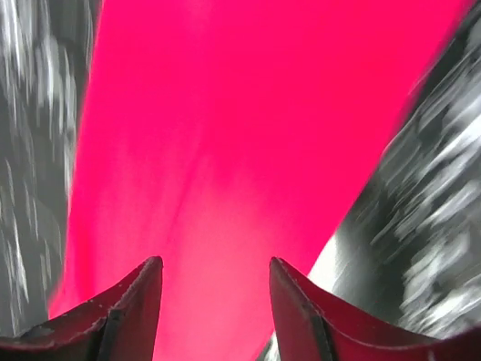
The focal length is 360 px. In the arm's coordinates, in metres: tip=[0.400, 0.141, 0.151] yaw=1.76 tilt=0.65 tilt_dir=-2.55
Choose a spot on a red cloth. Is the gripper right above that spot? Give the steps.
Red cloth: pixel (242, 115)
Going straight down, the gripper lands at: (267, 197)
Gap right in the image ≈ -0.019 m
Gap up in the image ≈ 0.062 m
Image right, in the arm's axes = (cos(yaw), sin(yaw)) = (cos(1.76), sin(1.76)) = (-0.188, 0.982)
Image up, in the arm's axes = (-sin(yaw), cos(yaw)) = (-0.982, -0.188)
Move = gap right × image right + gap up × image up = -0.019 × (-0.188, 0.982) + 0.062 × (-0.982, -0.188) = (-0.057, -0.030) m
New position = tip + move = (0.400, 0.141) + (-0.057, -0.030) = (0.343, 0.111) m
Length of the move = √((-0.057)² + (-0.030)²) = 0.064 m
Lined up (within 0.02 m)? 0.064 ≥ 0.02, so no
